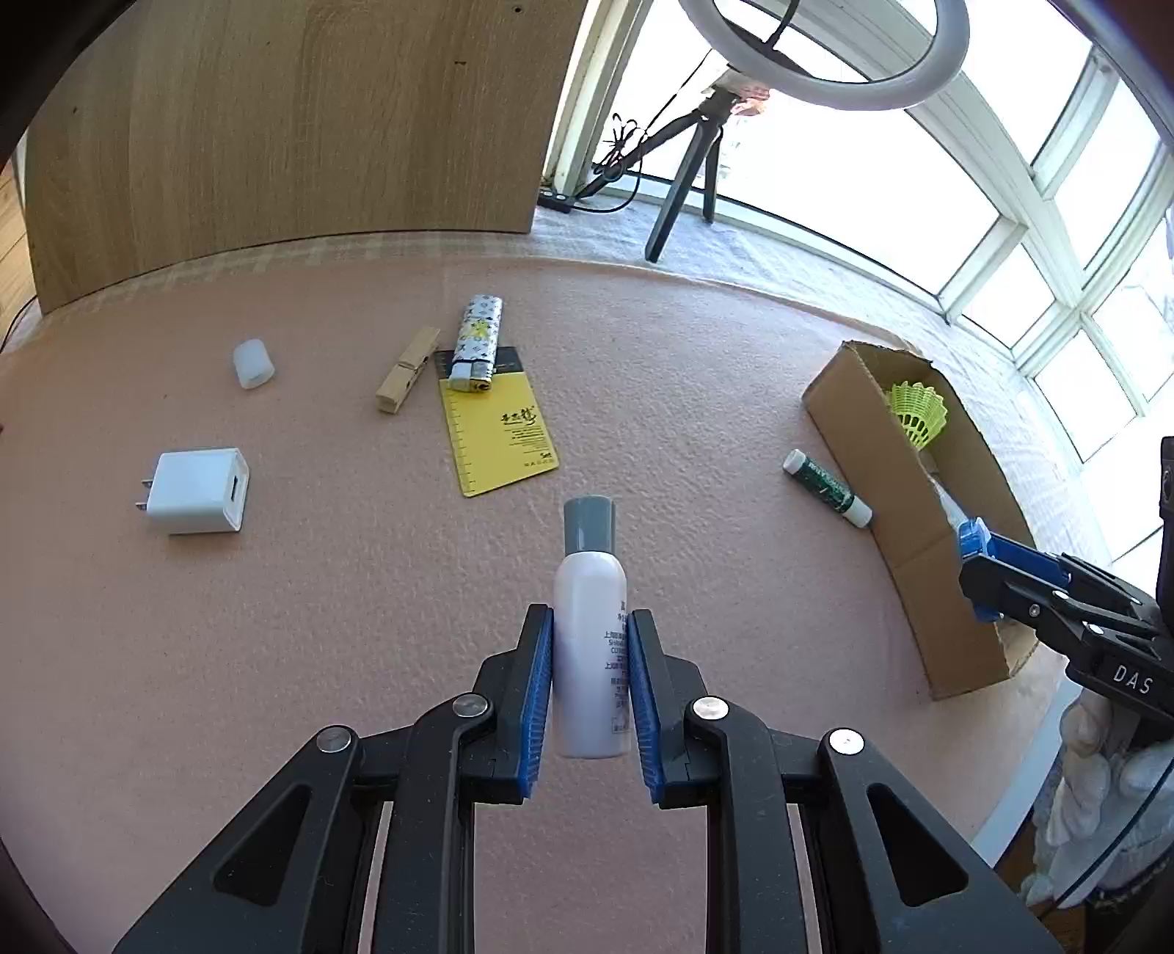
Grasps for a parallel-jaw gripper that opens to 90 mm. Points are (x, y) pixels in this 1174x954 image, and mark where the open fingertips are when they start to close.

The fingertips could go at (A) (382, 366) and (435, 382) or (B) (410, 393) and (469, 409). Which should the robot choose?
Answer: A

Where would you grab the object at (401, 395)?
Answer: [[384, 363], [438, 379]]

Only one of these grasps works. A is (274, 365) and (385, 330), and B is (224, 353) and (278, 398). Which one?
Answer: B

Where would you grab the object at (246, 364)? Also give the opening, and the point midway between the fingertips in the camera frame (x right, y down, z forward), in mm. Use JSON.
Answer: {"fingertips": [[222, 387], [285, 352]], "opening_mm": 44, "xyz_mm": [-194, -76, 199]}

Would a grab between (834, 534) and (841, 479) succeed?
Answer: No

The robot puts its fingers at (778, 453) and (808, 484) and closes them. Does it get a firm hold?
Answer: No

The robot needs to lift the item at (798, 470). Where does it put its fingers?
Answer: [[788, 490], [793, 445]]

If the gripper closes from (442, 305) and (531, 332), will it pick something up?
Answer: Yes

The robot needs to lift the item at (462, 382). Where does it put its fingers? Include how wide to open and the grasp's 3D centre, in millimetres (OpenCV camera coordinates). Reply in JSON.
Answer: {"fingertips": [[426, 323], [533, 368]], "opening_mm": 76, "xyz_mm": [-67, -93, 251]}

